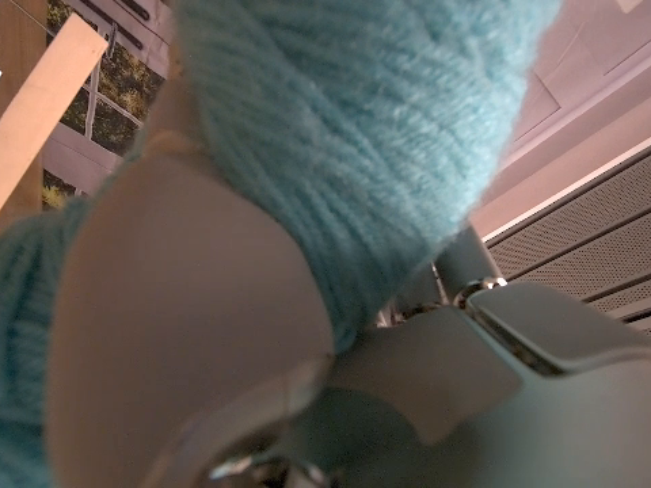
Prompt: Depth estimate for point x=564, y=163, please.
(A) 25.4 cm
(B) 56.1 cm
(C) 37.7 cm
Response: B

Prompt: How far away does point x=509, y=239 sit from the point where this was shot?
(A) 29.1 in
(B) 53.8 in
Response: B

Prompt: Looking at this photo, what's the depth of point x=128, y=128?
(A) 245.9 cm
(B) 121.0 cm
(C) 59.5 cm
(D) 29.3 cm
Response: C

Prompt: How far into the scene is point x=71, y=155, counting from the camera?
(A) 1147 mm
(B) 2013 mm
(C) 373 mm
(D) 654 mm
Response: D

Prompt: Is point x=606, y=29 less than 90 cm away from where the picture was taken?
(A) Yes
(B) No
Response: A

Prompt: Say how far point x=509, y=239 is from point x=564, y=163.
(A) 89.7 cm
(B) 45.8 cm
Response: A

